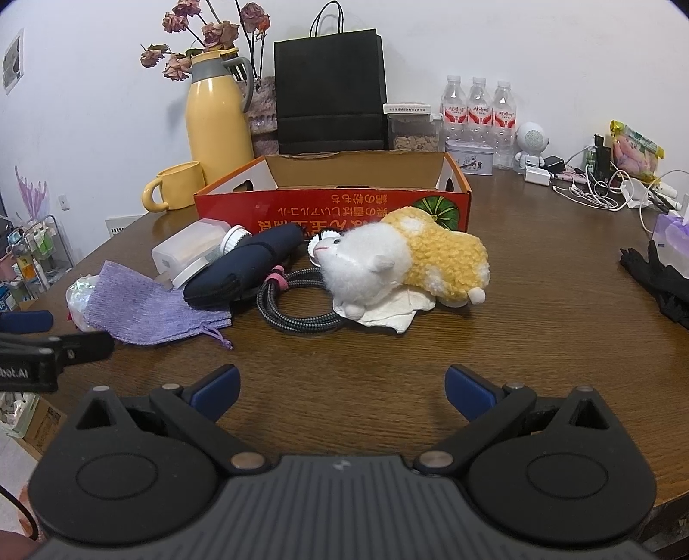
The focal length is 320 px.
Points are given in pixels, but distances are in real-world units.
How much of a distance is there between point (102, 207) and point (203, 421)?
1513 mm

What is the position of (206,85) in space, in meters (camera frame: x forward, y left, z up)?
(0.517, 0.280, 0.413)

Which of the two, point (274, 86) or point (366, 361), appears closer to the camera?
point (366, 361)

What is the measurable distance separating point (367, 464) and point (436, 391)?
15.6 cm

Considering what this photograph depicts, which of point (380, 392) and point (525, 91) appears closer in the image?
point (380, 392)

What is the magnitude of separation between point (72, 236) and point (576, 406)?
1973 millimetres

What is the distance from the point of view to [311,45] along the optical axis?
1.861ft

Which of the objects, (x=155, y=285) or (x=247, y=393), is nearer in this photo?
(x=247, y=393)

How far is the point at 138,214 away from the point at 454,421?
132.1cm

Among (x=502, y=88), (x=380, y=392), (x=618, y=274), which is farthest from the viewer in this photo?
(x=502, y=88)

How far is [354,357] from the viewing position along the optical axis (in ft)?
0.74

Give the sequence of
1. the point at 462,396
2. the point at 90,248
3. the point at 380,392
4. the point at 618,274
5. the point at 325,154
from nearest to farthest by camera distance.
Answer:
the point at 462,396, the point at 380,392, the point at 618,274, the point at 325,154, the point at 90,248

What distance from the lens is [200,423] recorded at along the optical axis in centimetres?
6.8

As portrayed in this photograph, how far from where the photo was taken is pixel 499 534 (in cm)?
3.3

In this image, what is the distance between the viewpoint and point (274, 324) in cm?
24.7

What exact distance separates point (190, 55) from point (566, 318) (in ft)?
2.94

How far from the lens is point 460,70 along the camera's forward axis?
0.61 m

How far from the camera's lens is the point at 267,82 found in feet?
2.08

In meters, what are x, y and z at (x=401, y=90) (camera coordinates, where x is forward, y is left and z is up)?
(0.673, -0.143, 0.485)

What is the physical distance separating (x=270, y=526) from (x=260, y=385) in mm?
181

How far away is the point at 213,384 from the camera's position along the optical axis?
10.4 cm

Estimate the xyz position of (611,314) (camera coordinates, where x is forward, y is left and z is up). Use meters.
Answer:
(0.234, -0.264, -0.026)

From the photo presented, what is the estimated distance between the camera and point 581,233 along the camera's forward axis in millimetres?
380
